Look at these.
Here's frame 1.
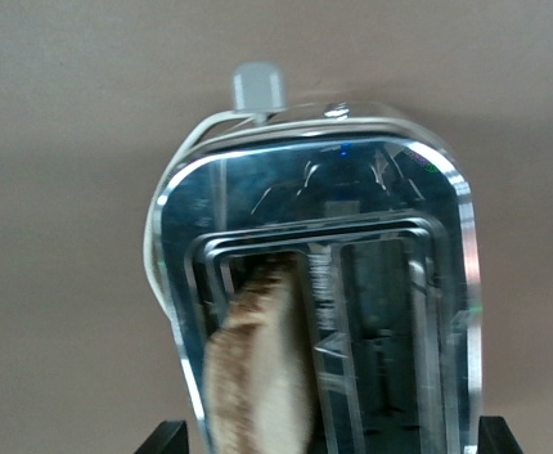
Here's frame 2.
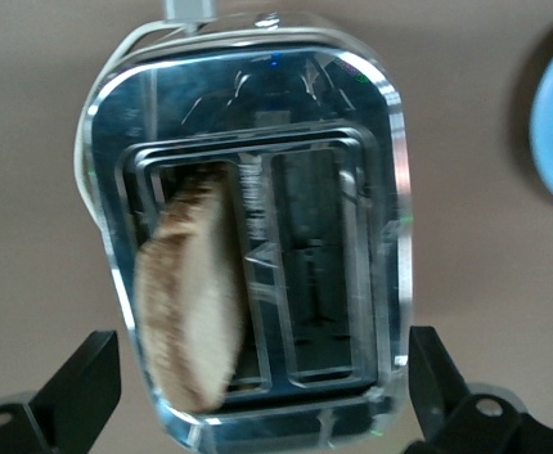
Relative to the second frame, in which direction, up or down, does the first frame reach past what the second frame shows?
up
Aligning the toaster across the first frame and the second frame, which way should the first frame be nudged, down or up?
up
